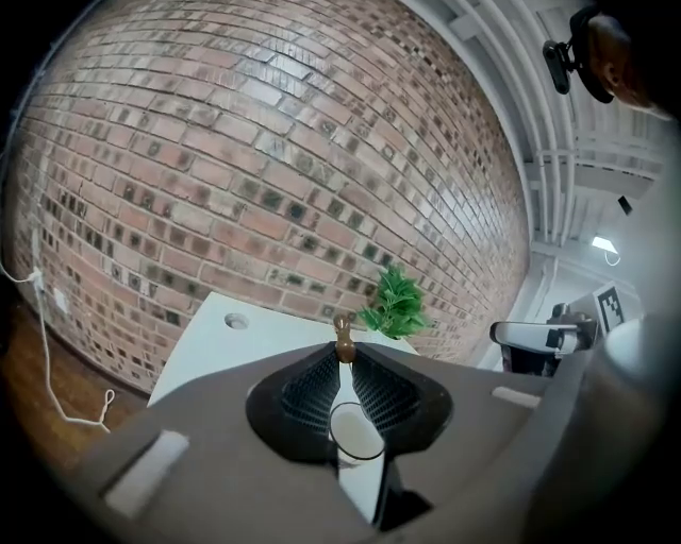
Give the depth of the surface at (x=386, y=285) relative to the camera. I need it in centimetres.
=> Approximately 49.0 cm.
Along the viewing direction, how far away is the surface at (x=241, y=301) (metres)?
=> Close to 0.405 m.
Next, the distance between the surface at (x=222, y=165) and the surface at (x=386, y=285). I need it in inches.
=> Just about 21.8 in.
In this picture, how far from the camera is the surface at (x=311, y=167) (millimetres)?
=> That's 368 mm.
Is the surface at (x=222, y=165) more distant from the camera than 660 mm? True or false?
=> false
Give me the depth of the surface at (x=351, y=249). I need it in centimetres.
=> It's roughly 48.6 cm from the lens.
